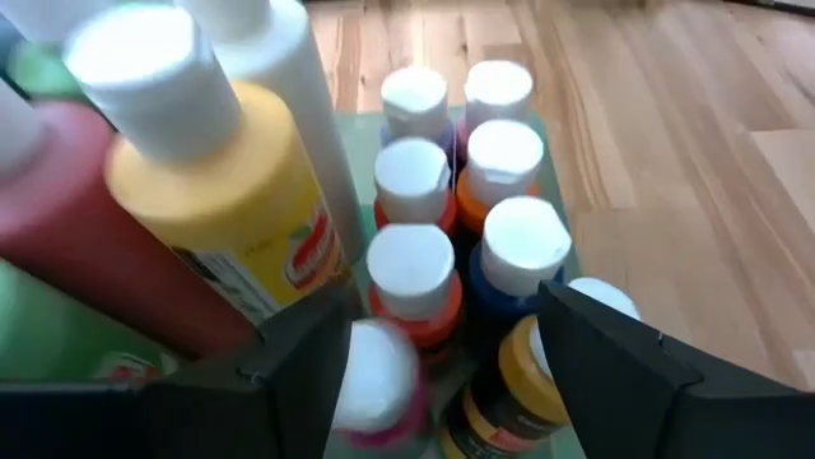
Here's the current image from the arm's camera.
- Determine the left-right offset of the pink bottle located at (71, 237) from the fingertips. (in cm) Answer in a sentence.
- The left/right gap between the gripper fingers and the pink bottle located at (71, 237) measures 9.6 centimeters to the left.
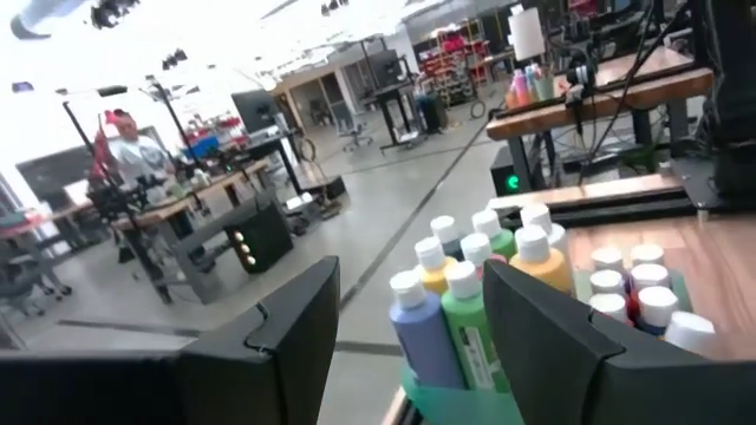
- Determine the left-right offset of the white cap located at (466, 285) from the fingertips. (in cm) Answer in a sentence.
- The left/right gap between the gripper fingers and the white cap located at (466, 285) measures 6.1 centimeters to the right.
